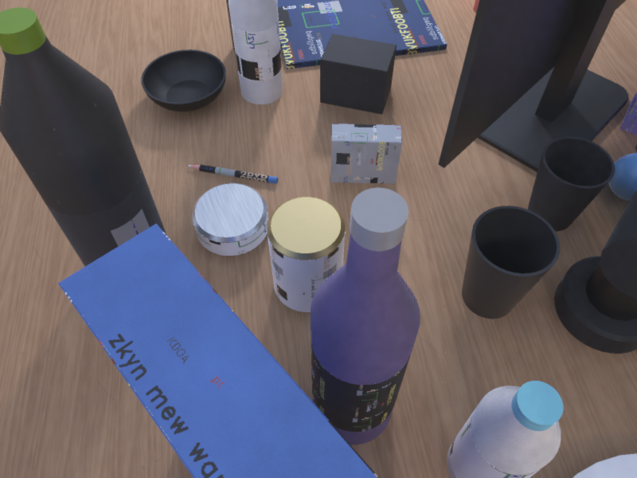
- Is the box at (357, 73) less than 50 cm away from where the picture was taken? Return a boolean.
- False
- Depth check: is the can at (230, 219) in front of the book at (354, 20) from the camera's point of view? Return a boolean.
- True
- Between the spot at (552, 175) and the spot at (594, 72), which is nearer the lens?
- The spot at (552, 175).
